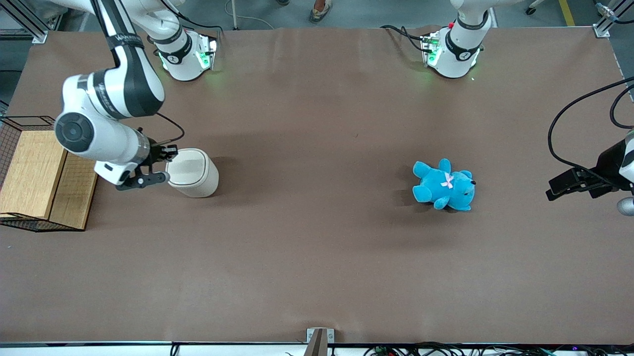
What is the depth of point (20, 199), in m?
0.945
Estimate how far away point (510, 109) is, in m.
1.226
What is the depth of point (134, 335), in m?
0.973
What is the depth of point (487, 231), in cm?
106.2
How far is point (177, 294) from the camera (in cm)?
101.3
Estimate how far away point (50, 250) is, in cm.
106.2
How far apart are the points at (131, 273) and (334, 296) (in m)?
0.650
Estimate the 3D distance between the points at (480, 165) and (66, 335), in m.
1.428
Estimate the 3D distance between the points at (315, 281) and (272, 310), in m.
0.154
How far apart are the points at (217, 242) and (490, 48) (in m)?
1.293
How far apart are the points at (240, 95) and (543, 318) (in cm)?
125.4
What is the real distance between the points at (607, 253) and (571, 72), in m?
0.702
